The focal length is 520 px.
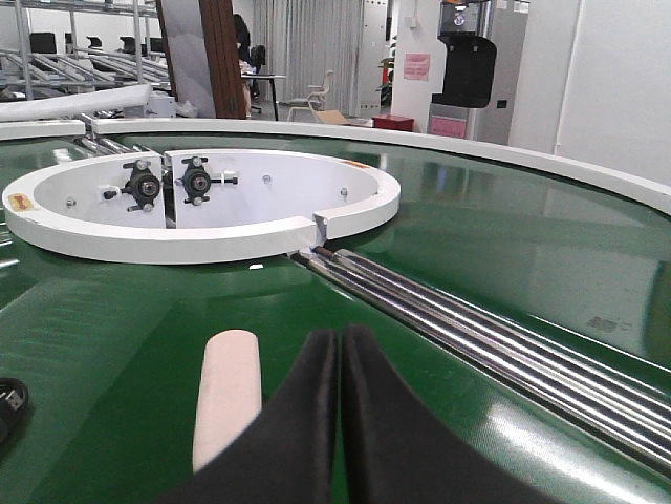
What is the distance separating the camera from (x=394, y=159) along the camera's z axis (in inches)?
55.47

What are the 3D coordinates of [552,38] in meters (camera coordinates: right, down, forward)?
(1.412, -1.286, 3.437)

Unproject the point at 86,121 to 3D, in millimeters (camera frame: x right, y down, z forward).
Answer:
(-719, -322, 1492)

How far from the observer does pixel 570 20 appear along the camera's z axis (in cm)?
333.7

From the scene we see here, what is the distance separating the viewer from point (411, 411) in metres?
0.081

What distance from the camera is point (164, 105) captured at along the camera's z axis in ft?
6.646

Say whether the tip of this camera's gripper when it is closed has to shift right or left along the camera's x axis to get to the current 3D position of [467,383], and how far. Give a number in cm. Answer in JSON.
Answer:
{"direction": "right", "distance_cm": 10.9}

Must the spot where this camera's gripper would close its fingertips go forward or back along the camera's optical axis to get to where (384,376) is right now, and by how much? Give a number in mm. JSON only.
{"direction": "back", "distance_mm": 26}

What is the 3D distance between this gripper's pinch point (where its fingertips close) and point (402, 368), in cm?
34.7

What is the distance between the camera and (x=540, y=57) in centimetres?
351.9

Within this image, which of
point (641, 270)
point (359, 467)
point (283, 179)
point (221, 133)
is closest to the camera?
point (359, 467)

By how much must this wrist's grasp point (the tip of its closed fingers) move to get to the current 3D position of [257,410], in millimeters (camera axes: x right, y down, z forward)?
(-47, 75, 187)

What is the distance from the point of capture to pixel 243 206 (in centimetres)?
118.3

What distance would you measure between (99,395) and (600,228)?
79.7 cm

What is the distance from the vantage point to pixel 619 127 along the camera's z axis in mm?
3248

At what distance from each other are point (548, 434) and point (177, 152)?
951 mm

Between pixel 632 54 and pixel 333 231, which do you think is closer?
pixel 333 231

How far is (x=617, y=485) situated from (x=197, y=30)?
2.081 m

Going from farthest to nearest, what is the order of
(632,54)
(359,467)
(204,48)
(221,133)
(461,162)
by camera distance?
(632,54) > (204,48) > (221,133) > (461,162) > (359,467)

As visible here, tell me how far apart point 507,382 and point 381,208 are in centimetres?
40.1

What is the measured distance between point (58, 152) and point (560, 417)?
4.065 feet

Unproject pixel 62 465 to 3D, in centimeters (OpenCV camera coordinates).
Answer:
(-17.6, 14.8, 33.2)

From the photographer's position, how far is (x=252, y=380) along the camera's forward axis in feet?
1.090

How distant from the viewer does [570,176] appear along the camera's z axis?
48.88 inches

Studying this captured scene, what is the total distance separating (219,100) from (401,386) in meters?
2.127

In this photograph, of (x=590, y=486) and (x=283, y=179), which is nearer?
(x=590, y=486)

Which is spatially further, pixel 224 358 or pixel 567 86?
pixel 567 86
